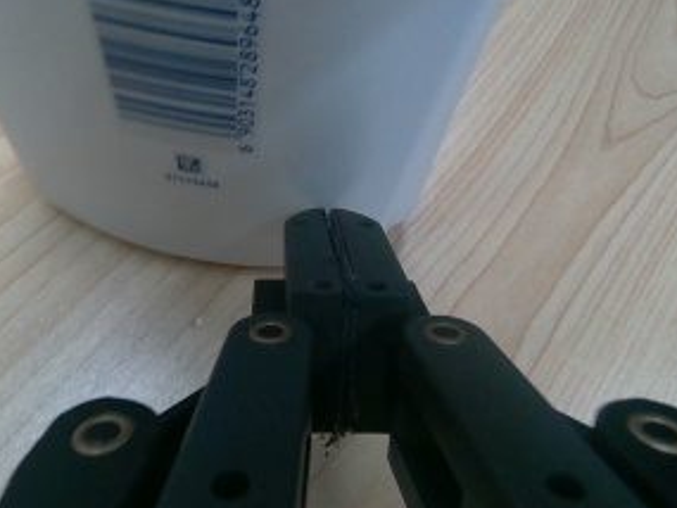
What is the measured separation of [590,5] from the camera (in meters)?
0.201

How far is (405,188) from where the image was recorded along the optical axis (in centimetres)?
11.2

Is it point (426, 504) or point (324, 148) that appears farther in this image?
point (324, 148)

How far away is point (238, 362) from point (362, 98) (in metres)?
0.053

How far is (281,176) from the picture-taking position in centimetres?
9.7

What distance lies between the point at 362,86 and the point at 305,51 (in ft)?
0.044

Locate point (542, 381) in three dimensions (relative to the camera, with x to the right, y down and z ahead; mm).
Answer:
(50, 31, 130)

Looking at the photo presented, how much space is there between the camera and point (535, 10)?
195mm

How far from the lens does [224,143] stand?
0.095 metres

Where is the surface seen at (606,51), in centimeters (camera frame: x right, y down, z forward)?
(9.4, -7.2, 19.1)

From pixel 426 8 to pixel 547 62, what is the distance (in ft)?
0.388

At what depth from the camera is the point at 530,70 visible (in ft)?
0.589

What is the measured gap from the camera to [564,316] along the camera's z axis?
0.139m

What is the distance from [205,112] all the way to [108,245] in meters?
0.054

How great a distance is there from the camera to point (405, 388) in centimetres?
7.9

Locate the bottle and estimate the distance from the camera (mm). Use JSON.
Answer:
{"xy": [267, 93], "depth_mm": 87}

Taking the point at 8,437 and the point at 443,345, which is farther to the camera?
the point at 8,437

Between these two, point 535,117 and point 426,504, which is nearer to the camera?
point 426,504
